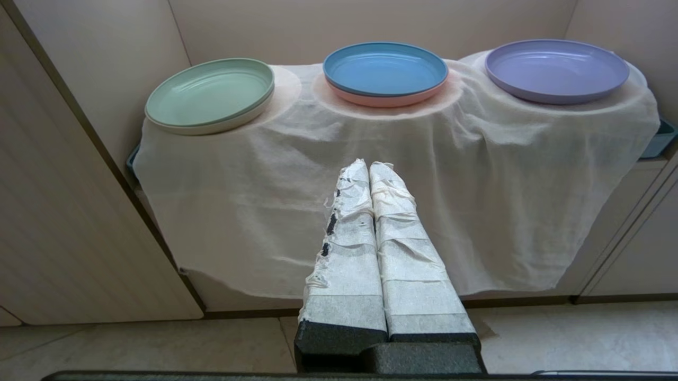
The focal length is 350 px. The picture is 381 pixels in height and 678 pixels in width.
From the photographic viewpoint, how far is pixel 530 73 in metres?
0.549

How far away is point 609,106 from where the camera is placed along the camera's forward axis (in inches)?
17.98

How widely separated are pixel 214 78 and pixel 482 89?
423mm

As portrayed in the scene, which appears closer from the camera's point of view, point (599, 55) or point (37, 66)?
point (37, 66)

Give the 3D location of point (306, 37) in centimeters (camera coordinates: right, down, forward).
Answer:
(-7.0, -32.5, 71.1)

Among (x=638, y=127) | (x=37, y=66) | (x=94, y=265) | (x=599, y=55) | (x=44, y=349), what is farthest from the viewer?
(x=44, y=349)

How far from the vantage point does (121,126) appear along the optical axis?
48.9cm

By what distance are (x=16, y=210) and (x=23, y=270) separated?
20.5cm

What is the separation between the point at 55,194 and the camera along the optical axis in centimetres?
51.1

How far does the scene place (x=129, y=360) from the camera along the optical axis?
734mm

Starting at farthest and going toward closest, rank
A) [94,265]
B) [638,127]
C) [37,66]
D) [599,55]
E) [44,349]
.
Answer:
[44,349] > [94,265] > [599,55] > [638,127] > [37,66]

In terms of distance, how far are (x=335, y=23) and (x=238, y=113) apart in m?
0.353

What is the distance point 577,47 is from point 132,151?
0.722 m

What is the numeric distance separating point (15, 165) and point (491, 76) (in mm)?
700

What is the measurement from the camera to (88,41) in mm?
435

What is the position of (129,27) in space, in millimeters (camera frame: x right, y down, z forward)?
(-321, -256, 519)

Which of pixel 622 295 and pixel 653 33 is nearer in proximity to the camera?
pixel 653 33

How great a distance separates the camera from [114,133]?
474mm

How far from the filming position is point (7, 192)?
51.6 cm

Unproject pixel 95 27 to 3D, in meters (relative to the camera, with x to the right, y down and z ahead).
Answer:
(-0.321, -0.219, 0.447)

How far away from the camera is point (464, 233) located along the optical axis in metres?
0.532

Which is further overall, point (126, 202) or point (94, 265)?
point (94, 265)

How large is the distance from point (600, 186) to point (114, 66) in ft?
2.342
